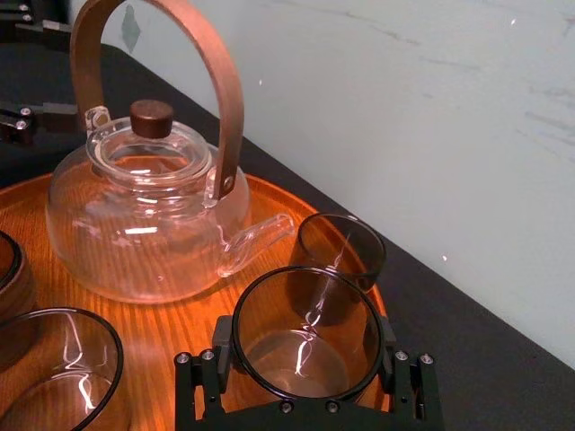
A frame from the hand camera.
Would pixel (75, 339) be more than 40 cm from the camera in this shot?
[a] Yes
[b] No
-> b
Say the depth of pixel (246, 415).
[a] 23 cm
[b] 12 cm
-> b
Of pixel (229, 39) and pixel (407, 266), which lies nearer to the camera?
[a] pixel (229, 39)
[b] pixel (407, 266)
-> b
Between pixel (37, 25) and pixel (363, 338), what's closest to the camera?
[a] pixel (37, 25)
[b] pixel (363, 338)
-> b
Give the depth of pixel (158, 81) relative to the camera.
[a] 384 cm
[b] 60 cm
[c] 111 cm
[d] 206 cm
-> b
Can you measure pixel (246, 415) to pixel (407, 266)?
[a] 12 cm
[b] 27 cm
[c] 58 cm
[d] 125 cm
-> b
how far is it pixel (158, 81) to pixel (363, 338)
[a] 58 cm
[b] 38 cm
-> a
